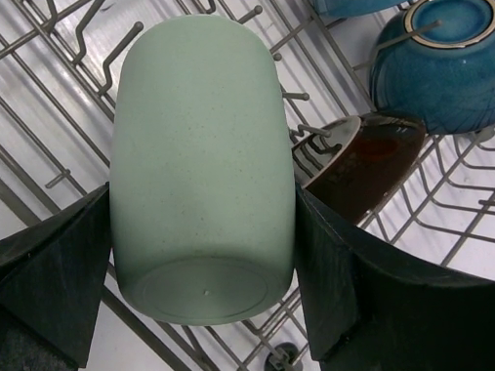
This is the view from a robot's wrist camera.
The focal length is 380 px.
**If the robot picked up the pale green cup, which horizontal direction would it need to carry it to reach the dish rack located at x=22, y=8?**
Left.

**Hey, quick question: would the pale green cup be too wide for the gripper if the fingers open to 100 millimeters? (Y/N)**
N.

**So to get the dish rack located at x=22, y=8 to the pale green cup, are we moving it closer to the camera or farther from the camera?**
Closer.

**Up or down in the image: which way must the pale green cup move to reach the dish rack located at x=22, y=8?**
Up.

